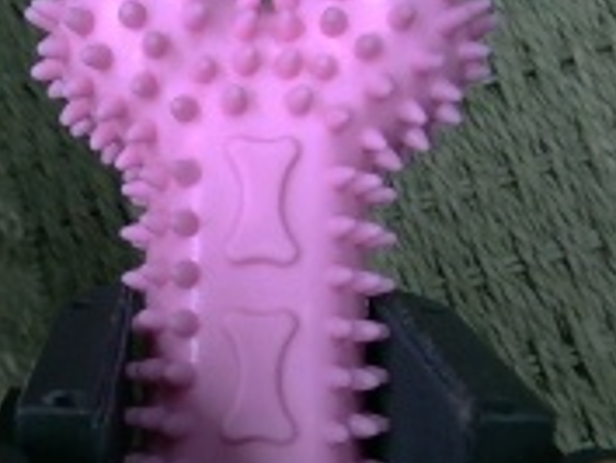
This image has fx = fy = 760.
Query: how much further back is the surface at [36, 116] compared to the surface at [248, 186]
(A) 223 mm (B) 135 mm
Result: B
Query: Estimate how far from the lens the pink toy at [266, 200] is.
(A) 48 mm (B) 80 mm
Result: B
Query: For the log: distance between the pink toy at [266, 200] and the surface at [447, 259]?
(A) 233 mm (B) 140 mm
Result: B
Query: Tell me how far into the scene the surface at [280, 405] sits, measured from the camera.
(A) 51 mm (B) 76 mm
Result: B
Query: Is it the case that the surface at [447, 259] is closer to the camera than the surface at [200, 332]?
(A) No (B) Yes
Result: A
